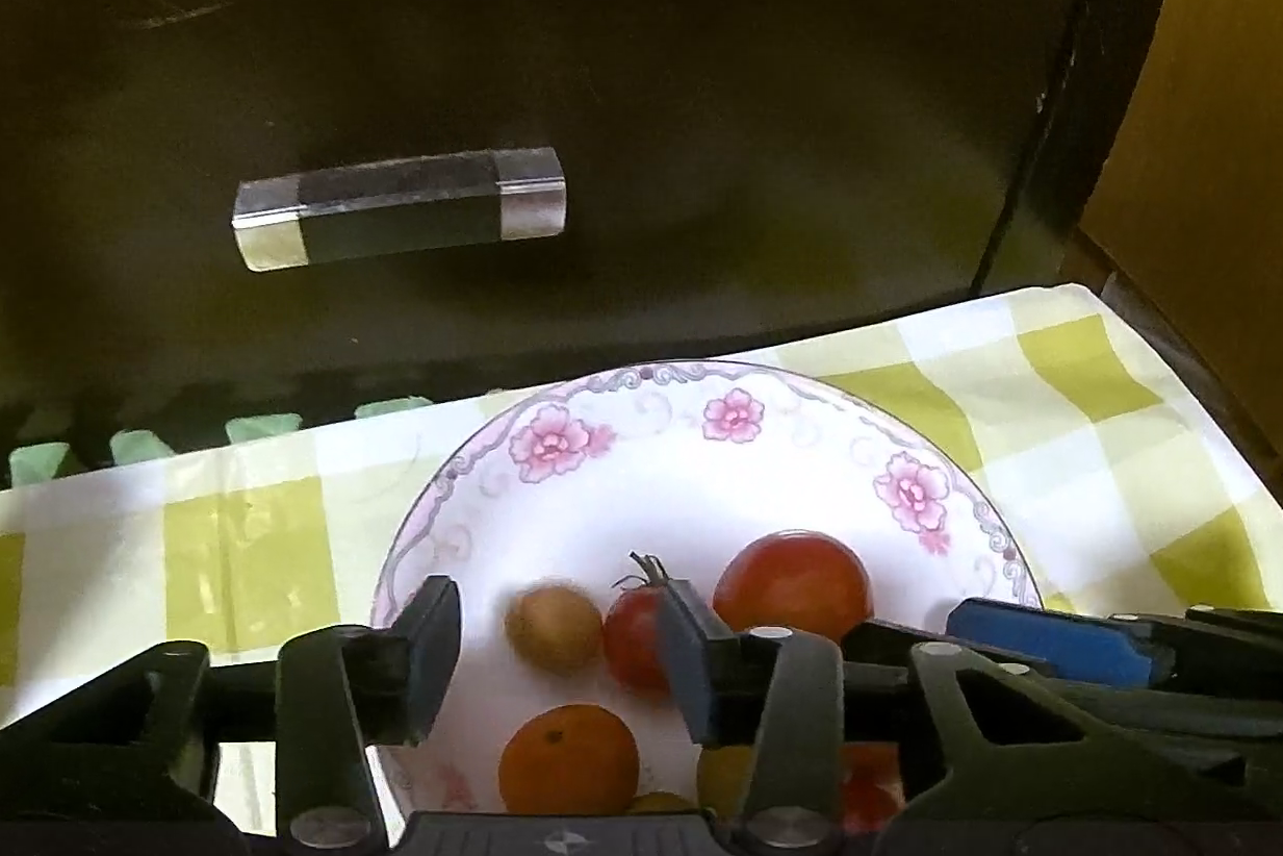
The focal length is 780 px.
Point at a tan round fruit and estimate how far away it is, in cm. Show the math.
Pixel: (554, 628)
Endpoints: (552, 583), (552, 674)
Size in pixels = 674 - 583 = 91 px
True size ~ 2.5 cm
Depth = focal length * true size / size in pixels = 780 * 2.5 / 91 = 21.4 cm
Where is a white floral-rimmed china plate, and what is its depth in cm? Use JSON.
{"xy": [786, 433], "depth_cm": 24.2}
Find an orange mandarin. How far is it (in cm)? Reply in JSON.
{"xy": [569, 758], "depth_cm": 16.5}
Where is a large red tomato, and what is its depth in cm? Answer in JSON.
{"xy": [796, 584], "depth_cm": 18.4}
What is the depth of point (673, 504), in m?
0.238
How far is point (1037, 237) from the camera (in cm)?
28.0
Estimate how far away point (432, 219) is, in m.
0.205
